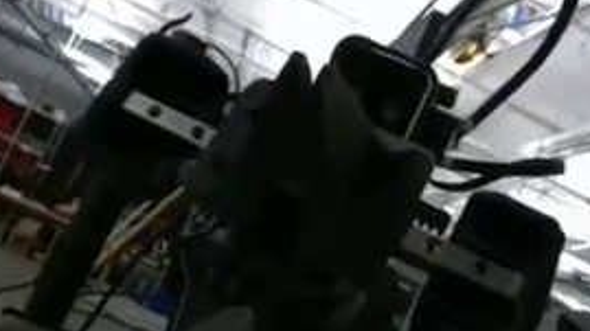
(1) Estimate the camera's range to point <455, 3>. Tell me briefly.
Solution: 140.3 in, roughly.
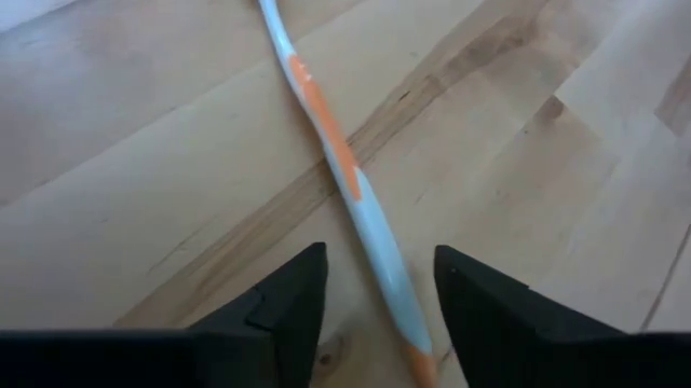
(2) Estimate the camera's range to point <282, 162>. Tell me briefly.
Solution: 4.2 in, roughly.
